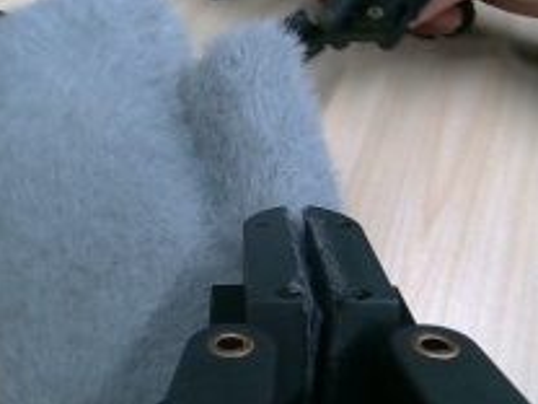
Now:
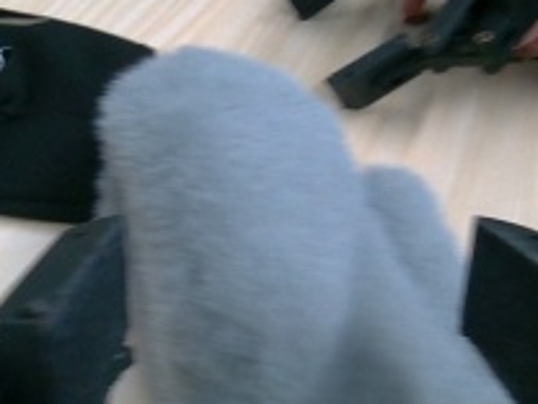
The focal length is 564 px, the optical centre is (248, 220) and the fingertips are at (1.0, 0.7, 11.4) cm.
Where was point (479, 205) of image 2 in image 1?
[381, 181]
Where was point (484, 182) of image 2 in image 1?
[388, 158]
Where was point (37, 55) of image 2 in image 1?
out of view
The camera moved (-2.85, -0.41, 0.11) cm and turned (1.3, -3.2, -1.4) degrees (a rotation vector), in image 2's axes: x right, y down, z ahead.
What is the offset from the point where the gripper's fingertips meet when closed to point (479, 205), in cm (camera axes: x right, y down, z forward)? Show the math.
Match in image 1: (381, 181)
Lens distortion: small
Without the rotation = (381, 181) rotated by (-1.3, 3.2, 1.4) degrees = (415, 197)
Parallax in x = 415 - 479 = -64 px
Pixels from centre = 415 - 248 = 167 px
Depth = (focal length · move right - pixels from centre · move ahead) / parallax = (564 · (-2.85) - 167 · 0.11) / (-64) = (-1607.4 - 18.37) / (-64) = -1625.77 / (-64) = 25.4 cm
Right of the camera = (x - centre x) · depth / focal length = (479 - 248) · 25.4 / 564 = 10.4 cm
Down from the camera = (y - centre y) · depth / focal length = (205 - 220) · 25.4 / 564 = -0.7 cm
Offset = (right, down, depth) - fingertips = (10.4, -0.7, 25.4) - (1.0, 0.7, 11.4) = (9.4, -1.4, 14.0) cm
Would closing now pinch that exact spot? no
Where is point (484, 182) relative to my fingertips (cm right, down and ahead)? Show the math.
Match in image 1: (388, 158)
Lens distortion: small
Without the rotation = (388, 158) rotated by (-1.3, 3.2, 1.4) degrees = (423, 174)
Parallax in x = 423 - 484 = -61 px
Pixels from centre = 423 - 248 = 175 px
Depth = (focal length · move right - pixels from centre · move ahead) / parallax = (564 · (-2.85) - 175 · 0.11) / (-61) = (-1607.4 - 19.25) / (-61) = -1626.65 / (-61) = 26.7 cm
Right of the camera = (x - centre x) · depth / focal length = (484 - 248) · 26.7 / 564 = 11.2 cm
Down from the camera = (y - centre y) · depth / focal length = (182 - 220) · 26.7 / 564 = -1.8 cm
Offset = (right, down, depth) - fingertips = (11.2, -1.8, 26.7) - (1.0, 0.7, 11.4) = (10.2, -2.5, 15.3) cm
Would closing now pinch that exact spot? no
